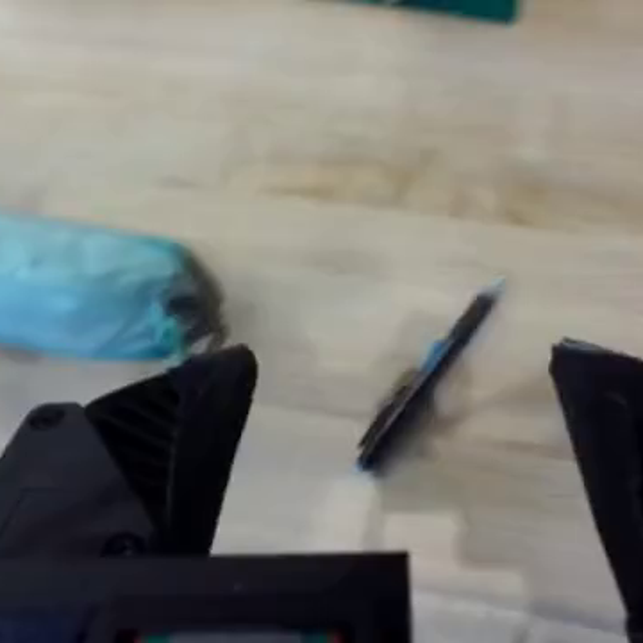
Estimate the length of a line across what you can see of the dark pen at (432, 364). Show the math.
Physical span ~ 12.9 cm
Opposite edges: (363, 470), (484, 288)
Span in pixels = sqrt((484 - 363)**2 + (470 - 288)**2) = 219 px
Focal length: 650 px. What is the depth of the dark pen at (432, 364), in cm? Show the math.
Distance from the camera = focal length * physical span / span in pixels = 650 * 12.9 / 219 = 38.3 cm
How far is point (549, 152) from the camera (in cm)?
40.7
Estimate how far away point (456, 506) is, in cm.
38.1
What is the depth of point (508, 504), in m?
0.377
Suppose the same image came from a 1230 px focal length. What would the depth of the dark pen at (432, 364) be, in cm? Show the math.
Distance from the camera = focal length * physical span / span in pixels = 1230 * 12.9 / 219 = 72.5 cm
